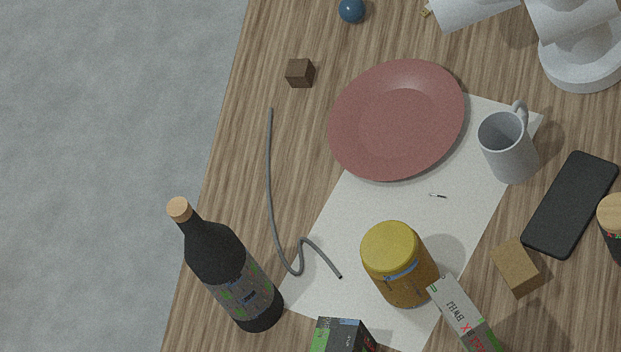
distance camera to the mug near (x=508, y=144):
2.64 metres
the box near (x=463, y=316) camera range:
2.33 metres
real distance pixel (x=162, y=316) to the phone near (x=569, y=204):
1.42 metres
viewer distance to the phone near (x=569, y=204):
2.56 metres
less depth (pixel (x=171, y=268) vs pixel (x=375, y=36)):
pixel (x=375, y=36)
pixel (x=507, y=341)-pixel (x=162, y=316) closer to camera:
pixel (x=507, y=341)
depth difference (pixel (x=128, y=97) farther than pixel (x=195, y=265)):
1.64 metres
